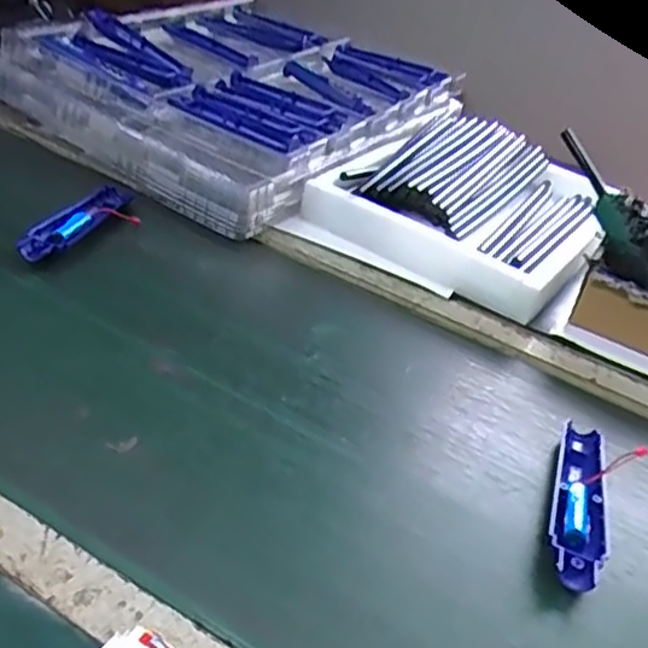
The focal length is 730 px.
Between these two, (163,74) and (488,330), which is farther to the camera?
(163,74)

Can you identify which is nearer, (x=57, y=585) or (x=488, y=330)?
(x=57, y=585)

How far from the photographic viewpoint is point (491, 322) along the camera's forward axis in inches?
28.98

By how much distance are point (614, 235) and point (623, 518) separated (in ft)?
1.112

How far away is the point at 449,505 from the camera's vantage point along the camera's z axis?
0.529 meters

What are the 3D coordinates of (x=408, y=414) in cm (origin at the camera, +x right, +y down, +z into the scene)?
(7.0, 7.5, 60.3)

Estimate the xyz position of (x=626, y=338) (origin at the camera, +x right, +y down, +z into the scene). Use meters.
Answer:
(0.294, 0.014, 0.711)

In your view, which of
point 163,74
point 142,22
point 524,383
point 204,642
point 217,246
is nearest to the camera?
point 204,642

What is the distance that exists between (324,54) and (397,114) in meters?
0.224

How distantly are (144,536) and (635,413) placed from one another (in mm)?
444

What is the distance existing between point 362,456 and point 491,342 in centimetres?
23.0

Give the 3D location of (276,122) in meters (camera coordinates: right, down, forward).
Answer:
(-0.058, -0.249, 0.908)

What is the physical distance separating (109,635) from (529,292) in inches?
19.85

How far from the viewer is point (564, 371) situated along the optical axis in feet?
2.283

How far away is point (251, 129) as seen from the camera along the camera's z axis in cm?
87.4

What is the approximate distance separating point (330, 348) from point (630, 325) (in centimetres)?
29.6

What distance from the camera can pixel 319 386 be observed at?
615mm

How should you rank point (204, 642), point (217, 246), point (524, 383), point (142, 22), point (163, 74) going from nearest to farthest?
point (204, 642)
point (524, 383)
point (217, 246)
point (163, 74)
point (142, 22)

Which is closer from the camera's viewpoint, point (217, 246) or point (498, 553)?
point (498, 553)

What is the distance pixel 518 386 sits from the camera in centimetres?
66.8

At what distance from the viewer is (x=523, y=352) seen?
0.713m

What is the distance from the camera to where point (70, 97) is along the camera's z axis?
0.856 meters

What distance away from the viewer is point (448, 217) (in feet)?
2.789
